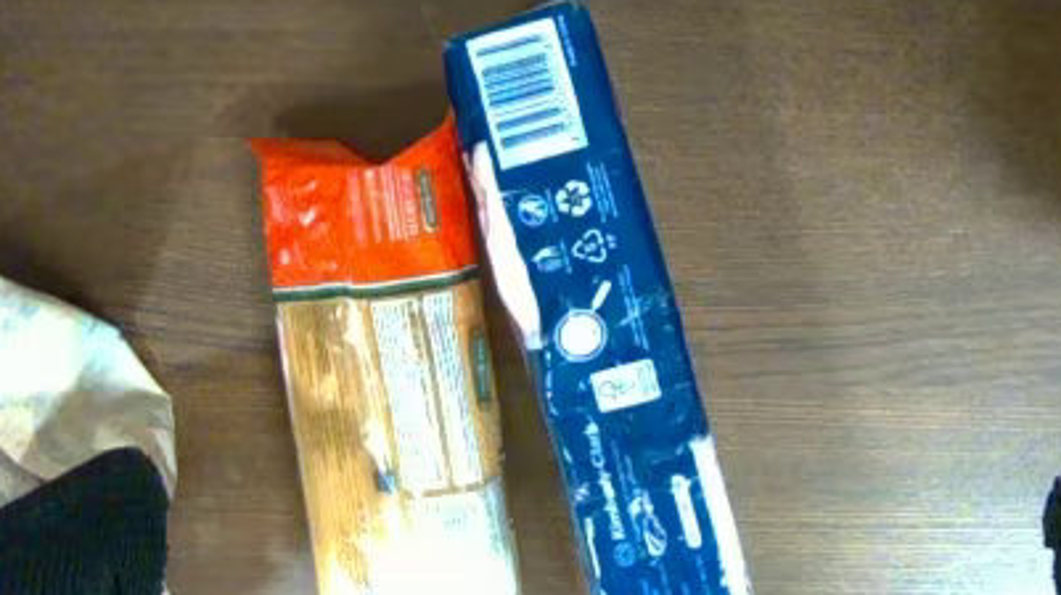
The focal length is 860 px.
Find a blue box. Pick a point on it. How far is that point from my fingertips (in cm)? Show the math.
Where the fingertips would meet: pixel (625, 496), depth ≈ 9.5 cm
Blue box: pixel (554, 175), depth ≈ 29.1 cm
Forward = object depth - fingertip depth = 29.1 - 9.5 = 19.6 cm
Right of the fingertips ≈ -2.6 cm
Down from the fingertips ≈ -3.9 cm
Straight-line distance = √(forward² + right² + down²) = √(19.6² + (-2.6)² + (-3.9)²) = 20.2 cm
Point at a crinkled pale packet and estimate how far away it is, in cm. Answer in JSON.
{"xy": [17, 390], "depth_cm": 32.0}
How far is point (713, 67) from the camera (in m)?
0.370
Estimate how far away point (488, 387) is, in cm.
34.0
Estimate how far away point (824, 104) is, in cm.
37.2
